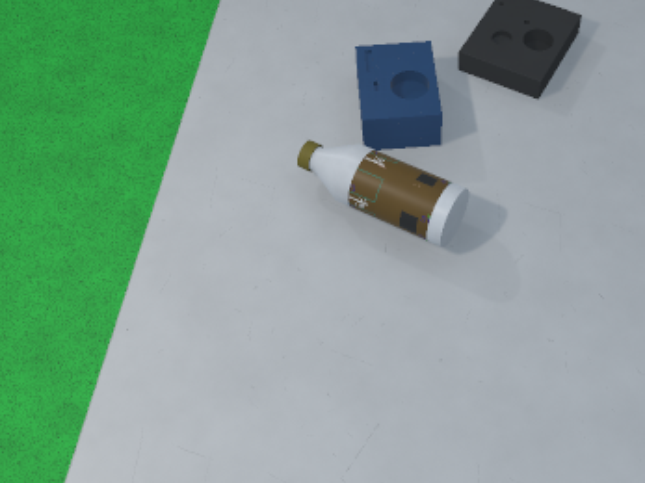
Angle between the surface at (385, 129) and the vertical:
0°
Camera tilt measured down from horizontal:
55°
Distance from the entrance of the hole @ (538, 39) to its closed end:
0.7 inches
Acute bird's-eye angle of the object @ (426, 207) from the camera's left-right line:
31°
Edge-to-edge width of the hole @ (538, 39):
1.4 inches
